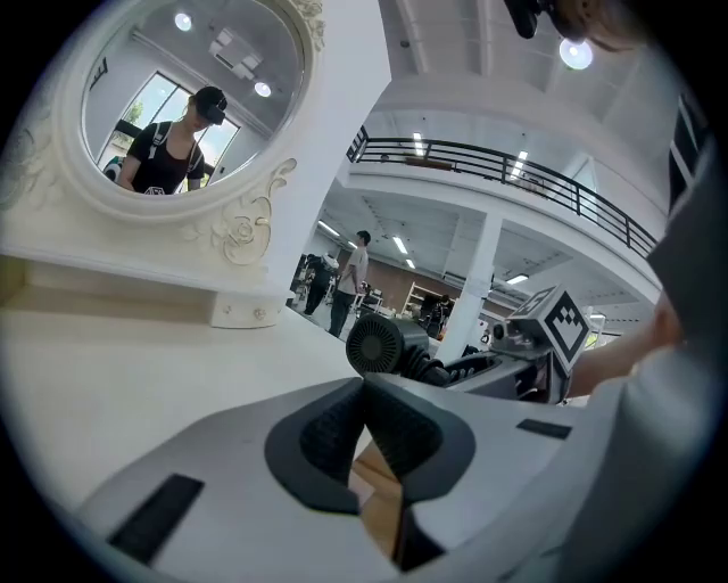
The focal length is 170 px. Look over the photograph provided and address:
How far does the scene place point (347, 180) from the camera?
104.75 inches

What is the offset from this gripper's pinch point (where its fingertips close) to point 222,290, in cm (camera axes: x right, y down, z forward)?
(-24.4, -5.2, 13.4)

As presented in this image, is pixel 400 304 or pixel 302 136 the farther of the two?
pixel 400 304

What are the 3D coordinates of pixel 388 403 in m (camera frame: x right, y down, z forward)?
(0.014, 0.061, 0.081)

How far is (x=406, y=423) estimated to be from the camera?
0.225 ft

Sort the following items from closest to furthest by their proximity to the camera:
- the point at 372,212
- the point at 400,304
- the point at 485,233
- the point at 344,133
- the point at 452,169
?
the point at 344,133
the point at 485,233
the point at 452,169
the point at 372,212
the point at 400,304

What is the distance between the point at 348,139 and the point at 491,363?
2.588 feet

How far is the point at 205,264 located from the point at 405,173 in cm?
272.0

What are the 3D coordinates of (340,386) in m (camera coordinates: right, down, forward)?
(-0.012, 0.057, 0.092)

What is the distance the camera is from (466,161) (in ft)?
6.994

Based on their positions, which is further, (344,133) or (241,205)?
(344,133)

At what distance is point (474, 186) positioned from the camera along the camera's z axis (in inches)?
70.68

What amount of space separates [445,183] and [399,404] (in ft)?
8.873

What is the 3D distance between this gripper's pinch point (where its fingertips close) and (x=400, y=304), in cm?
461.2

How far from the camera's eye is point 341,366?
1.121ft

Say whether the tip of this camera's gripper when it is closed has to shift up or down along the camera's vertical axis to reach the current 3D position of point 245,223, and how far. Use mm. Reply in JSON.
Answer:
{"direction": "up", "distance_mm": 203}

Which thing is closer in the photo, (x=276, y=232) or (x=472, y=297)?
(x=276, y=232)

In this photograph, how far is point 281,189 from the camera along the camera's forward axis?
38.1 centimetres

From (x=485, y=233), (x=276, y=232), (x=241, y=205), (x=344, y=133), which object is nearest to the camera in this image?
(x=241, y=205)

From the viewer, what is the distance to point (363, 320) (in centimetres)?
18.6

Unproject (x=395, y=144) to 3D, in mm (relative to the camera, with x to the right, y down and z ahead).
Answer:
(638, -2784, 2652)

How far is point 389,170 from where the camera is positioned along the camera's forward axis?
2.315 m

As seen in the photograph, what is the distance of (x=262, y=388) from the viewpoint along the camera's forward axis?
0.195 meters

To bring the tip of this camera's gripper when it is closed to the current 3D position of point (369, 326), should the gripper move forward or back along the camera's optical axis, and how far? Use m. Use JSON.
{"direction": "forward", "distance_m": 0.072}

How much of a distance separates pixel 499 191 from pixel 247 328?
2.763 m

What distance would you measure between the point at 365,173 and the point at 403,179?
25.98 inches

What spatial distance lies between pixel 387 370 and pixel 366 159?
3.600m
